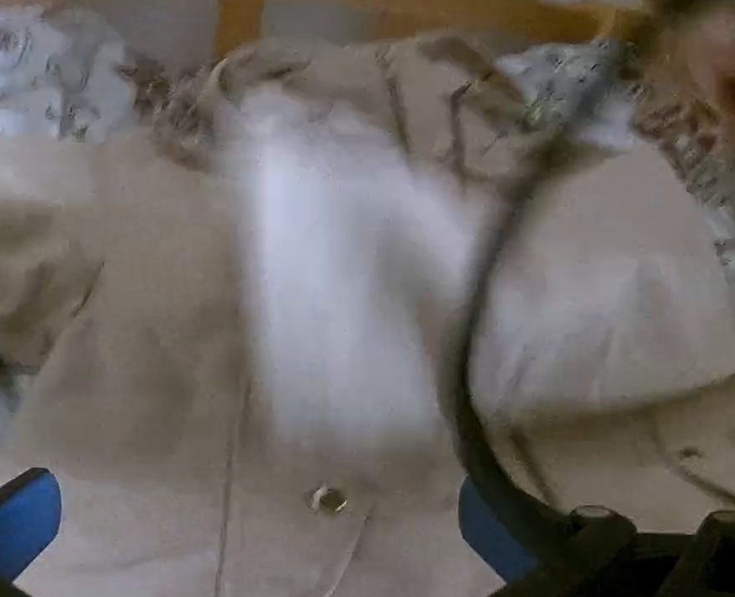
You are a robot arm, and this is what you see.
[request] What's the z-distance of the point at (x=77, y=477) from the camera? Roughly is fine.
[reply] That's 25 cm.
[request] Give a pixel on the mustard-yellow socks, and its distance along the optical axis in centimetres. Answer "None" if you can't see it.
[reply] None
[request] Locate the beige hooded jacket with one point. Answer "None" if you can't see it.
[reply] (x=169, y=431)
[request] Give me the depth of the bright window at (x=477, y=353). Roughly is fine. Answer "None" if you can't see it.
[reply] None
